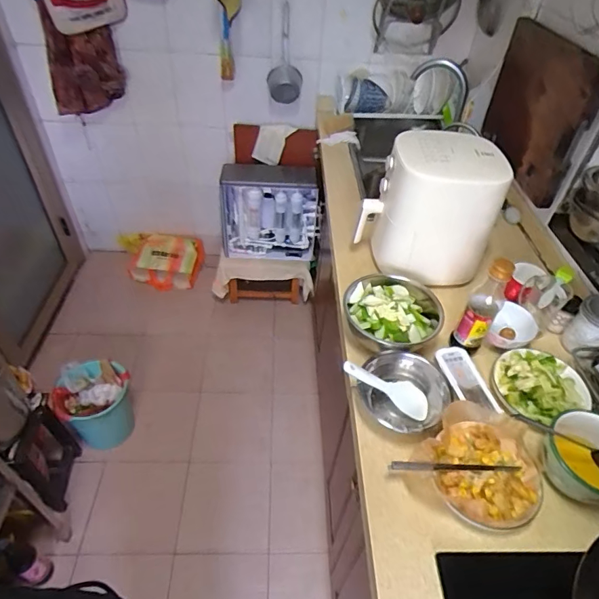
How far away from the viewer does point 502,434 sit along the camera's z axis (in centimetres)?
76.2

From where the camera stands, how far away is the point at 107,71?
1529 millimetres

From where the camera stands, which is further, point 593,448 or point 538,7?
point 538,7

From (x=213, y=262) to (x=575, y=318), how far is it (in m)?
1.62

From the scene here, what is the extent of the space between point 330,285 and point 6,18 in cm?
147.4

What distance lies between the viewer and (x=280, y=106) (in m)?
1.77

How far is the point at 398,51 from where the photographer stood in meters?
1.62

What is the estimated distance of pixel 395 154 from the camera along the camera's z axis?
3.146ft

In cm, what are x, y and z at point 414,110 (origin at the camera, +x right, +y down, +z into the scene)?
(43.1, -71.1, 162.5)

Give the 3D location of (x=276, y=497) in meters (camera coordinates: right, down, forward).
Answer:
(-0.077, 0.647, 1.417)

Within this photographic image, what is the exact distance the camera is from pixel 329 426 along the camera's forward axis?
1534mm

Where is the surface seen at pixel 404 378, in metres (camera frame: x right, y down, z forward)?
(0.205, 0.154, 0.842)

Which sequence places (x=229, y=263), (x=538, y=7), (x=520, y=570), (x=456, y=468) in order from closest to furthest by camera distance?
1. (x=520, y=570)
2. (x=456, y=468)
3. (x=538, y=7)
4. (x=229, y=263)

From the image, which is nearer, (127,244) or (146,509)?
(146,509)

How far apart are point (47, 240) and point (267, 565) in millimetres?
1574

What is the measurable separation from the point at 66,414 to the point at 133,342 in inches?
19.64

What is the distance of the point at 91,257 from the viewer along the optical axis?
2123 mm

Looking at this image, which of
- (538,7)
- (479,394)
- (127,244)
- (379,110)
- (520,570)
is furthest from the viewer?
(127,244)

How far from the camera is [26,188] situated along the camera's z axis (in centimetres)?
180.0

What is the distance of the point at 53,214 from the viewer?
1.85 meters

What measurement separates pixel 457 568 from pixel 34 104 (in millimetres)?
1951

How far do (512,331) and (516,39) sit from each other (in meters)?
0.92

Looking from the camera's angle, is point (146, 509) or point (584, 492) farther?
point (146, 509)
